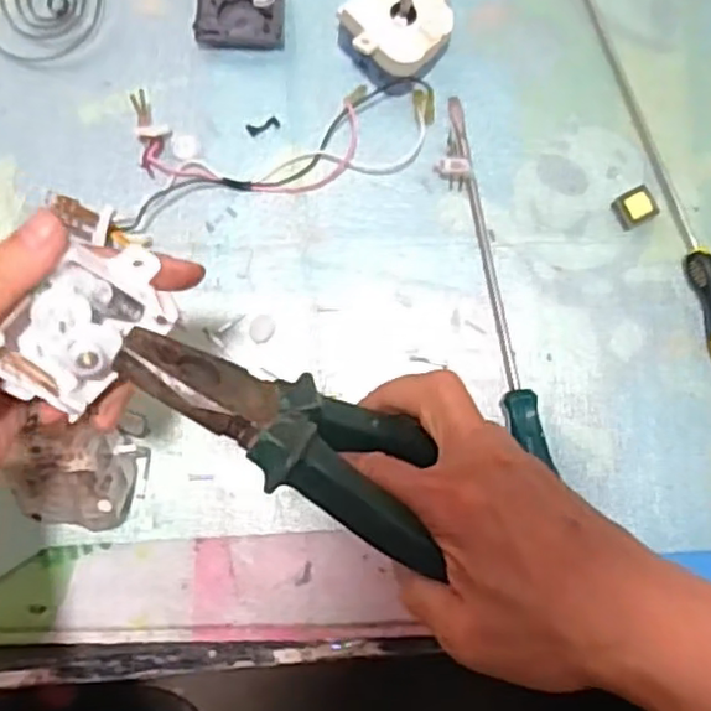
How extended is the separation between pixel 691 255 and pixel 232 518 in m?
0.325

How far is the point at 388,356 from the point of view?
1.671 ft

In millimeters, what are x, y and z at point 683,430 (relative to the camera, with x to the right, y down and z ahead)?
(203, 46, 501)

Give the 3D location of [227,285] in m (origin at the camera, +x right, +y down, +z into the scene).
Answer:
(-0.079, -0.044, 0.509)

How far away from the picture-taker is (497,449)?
327mm

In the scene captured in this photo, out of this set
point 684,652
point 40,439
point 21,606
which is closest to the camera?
point 684,652

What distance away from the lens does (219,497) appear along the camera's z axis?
502 mm

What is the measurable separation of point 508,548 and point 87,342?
173 mm

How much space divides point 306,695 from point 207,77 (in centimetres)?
54.6

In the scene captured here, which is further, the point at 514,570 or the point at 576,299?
the point at 576,299

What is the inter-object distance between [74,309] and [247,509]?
229 millimetres

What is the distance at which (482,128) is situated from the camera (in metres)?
0.522

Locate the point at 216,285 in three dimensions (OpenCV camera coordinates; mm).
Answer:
(-86, -44, 508)

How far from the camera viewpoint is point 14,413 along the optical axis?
1.143 ft

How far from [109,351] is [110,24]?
1.024 feet

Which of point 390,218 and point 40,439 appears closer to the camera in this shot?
point 40,439

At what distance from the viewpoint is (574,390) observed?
50.3 centimetres

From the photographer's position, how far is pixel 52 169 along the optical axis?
20.45 inches

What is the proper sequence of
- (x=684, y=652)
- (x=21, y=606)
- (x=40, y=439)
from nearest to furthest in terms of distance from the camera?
(x=684, y=652)
(x=40, y=439)
(x=21, y=606)

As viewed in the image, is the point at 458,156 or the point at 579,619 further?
the point at 458,156

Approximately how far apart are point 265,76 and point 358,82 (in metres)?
0.061

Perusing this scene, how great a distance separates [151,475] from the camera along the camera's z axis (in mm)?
501

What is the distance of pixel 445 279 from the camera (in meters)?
0.509
